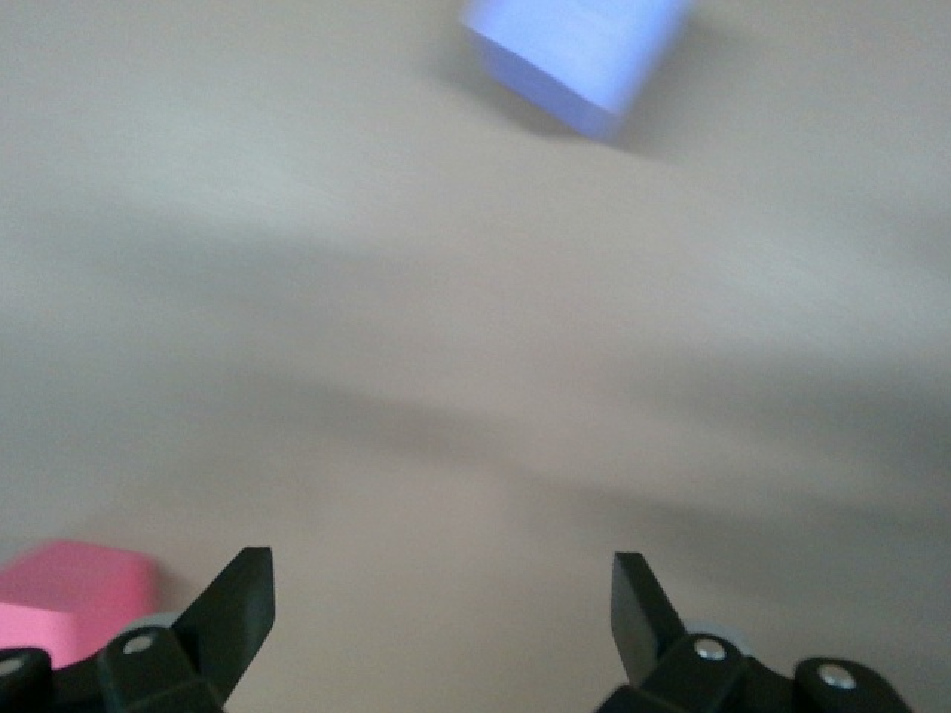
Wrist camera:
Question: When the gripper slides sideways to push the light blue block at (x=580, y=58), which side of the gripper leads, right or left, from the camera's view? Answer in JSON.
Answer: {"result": "right"}

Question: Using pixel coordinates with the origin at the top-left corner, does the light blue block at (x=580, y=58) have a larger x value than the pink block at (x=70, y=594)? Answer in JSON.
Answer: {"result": "yes"}

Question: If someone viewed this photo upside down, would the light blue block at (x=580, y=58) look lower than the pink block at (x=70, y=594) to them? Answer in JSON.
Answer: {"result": "yes"}

